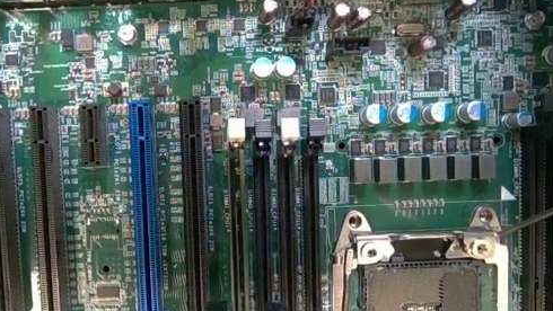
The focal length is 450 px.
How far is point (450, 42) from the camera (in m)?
0.187
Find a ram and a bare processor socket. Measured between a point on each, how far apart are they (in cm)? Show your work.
Ram: at (237, 254), depth ≈ 19.1 cm
Bare processor socket: at (421, 310), depth ≈ 19.2 cm
Gap across the image ≈ 8.4 cm
Depth gap = 19.2 − 19.1 = 0.1 cm
Distance = √(gap across the image² + depth gap²) = √(8.4² + 0.1²) = 8.4 cm
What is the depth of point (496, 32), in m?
0.187
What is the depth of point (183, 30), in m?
0.188
